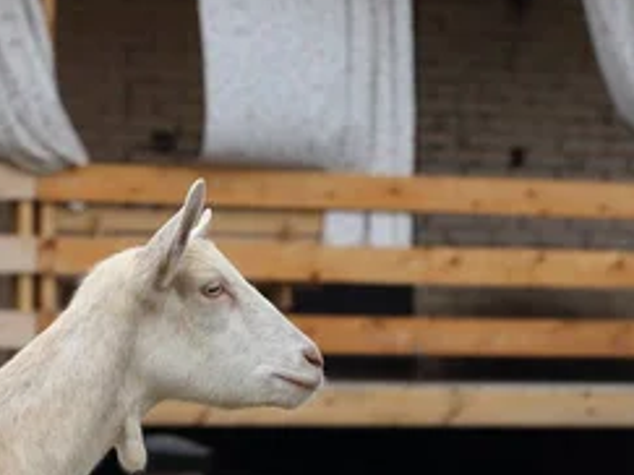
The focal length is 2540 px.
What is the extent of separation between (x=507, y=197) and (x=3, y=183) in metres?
2.84

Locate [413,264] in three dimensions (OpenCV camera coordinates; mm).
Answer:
(529, 151, 13973)

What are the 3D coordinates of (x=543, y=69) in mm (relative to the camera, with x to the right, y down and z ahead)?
(1553, -1152, 17533)

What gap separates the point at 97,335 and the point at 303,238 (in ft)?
28.3

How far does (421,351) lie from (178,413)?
4.80 ft

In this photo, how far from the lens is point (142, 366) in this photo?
569cm

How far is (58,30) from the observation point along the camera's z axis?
16118 millimetres

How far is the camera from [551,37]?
1754 centimetres

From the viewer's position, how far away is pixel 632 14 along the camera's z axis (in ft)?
47.9

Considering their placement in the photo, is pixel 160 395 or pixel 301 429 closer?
pixel 160 395

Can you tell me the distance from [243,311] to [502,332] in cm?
860

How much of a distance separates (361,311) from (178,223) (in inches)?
447

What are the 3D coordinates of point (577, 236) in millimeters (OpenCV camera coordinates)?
(1793, -8, 17581)

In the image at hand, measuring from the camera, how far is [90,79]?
16.2 meters

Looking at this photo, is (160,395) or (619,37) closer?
(160,395)

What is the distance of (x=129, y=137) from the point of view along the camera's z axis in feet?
53.5

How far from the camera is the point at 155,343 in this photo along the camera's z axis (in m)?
5.70

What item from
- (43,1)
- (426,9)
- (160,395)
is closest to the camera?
(160,395)

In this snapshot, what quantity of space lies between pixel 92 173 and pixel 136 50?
9.60 ft

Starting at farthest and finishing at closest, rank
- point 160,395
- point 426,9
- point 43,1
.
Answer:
1. point 426,9
2. point 43,1
3. point 160,395

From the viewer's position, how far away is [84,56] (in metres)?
16.2

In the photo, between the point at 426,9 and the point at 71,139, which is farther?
the point at 426,9

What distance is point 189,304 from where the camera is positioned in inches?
226
